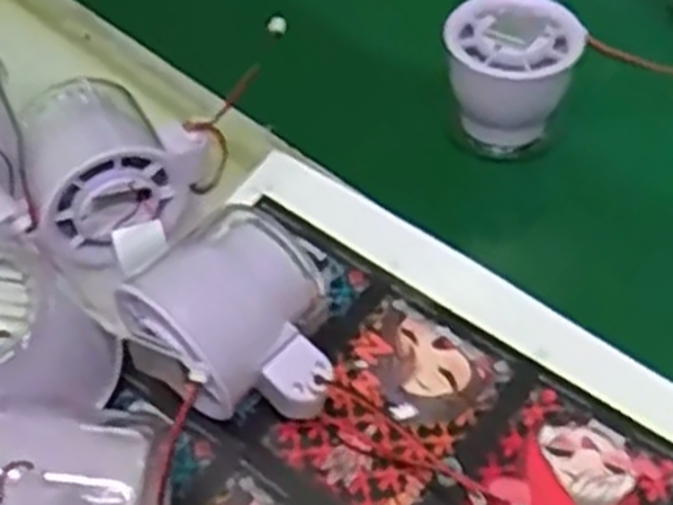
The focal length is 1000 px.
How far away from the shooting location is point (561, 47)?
0.442 m

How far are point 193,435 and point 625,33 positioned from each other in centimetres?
35.6

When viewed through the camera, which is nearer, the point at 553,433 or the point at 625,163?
the point at 553,433

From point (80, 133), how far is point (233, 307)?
0.111 metres

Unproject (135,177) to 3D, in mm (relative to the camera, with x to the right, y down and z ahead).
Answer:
(-80, -30, 392)

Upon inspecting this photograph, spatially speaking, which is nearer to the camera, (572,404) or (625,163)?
(572,404)

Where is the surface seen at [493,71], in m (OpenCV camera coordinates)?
(0.069, -0.079, 0.434)

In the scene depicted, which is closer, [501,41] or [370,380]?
[370,380]

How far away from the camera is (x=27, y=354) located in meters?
0.337

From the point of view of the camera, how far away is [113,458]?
306mm

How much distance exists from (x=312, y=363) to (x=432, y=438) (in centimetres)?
5.4

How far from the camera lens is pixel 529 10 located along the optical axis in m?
0.446

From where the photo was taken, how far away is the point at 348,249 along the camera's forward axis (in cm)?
41.8

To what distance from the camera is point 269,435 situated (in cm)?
36.4

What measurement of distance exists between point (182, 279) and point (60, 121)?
109 millimetres

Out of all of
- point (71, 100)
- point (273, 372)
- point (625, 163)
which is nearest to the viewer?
point (273, 372)

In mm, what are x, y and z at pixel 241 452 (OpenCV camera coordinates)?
(-34, 72, 362)

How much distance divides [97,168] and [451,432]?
165 mm

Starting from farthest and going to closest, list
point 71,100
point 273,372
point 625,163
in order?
point 625,163, point 71,100, point 273,372

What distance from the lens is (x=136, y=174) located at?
0.391m

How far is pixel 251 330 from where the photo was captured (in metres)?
0.344

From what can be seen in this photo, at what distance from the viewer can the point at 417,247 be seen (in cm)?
40.7

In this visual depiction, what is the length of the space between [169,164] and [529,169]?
233 mm
